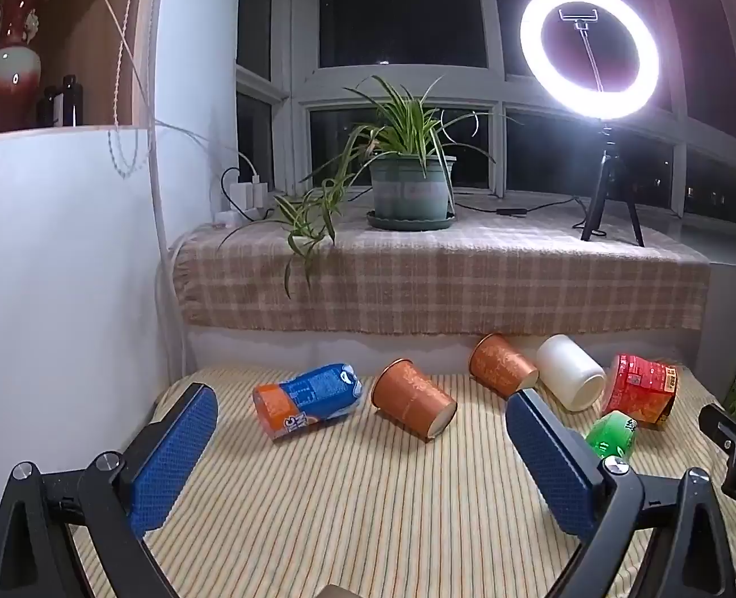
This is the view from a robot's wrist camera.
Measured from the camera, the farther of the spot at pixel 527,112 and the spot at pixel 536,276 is the spot at pixel 527,112.
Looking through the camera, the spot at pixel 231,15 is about 54.9cm away.
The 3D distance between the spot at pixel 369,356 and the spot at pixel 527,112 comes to 104.7cm.
